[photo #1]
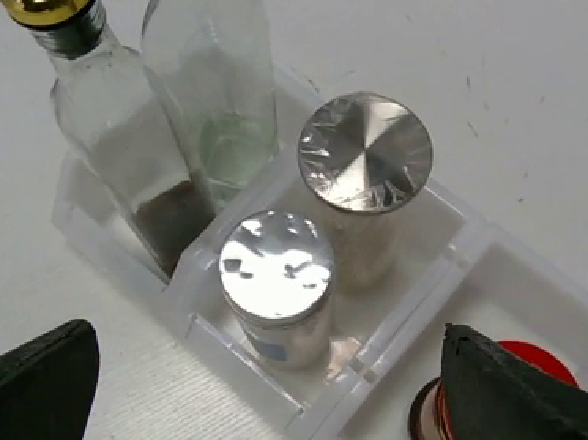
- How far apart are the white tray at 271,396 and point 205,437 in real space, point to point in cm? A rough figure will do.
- about 7 cm
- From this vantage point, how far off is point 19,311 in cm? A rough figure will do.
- about 45 cm
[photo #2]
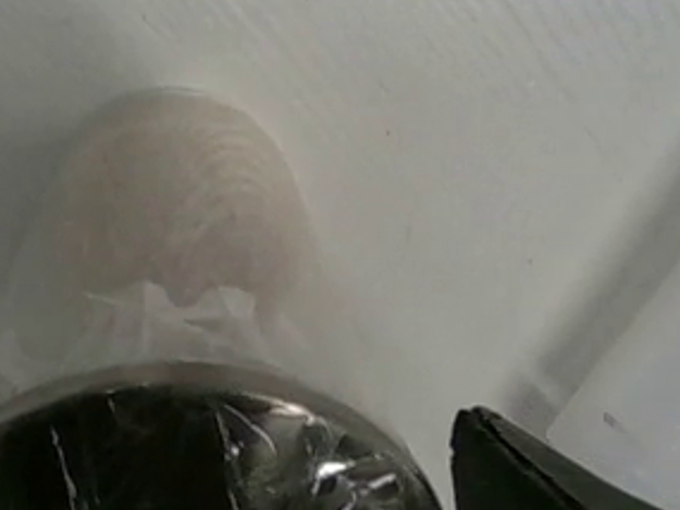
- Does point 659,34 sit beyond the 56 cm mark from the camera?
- no
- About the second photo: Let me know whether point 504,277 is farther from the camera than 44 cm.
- no
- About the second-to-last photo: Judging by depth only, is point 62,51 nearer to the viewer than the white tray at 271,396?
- yes
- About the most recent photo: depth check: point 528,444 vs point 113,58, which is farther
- point 113,58
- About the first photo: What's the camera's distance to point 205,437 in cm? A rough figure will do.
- about 41 cm
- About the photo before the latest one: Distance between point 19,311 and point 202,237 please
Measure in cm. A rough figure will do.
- about 17 cm
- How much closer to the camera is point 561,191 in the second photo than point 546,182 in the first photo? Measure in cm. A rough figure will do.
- 22 cm
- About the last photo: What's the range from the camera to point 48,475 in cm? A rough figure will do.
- about 9 cm
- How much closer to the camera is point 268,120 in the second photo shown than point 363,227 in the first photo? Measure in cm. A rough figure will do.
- 9 cm
